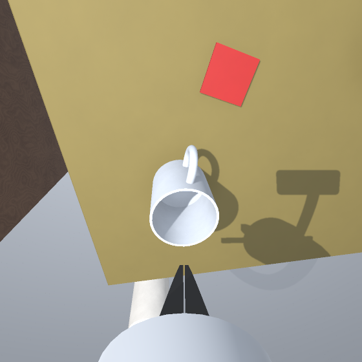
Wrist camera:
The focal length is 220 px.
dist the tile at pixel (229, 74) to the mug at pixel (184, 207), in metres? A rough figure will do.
0.20
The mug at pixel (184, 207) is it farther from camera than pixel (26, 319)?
no
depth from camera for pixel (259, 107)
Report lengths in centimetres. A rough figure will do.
31
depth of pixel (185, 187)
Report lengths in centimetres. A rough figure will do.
25
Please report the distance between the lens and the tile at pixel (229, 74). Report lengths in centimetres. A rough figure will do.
28
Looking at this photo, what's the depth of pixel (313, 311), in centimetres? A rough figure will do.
195
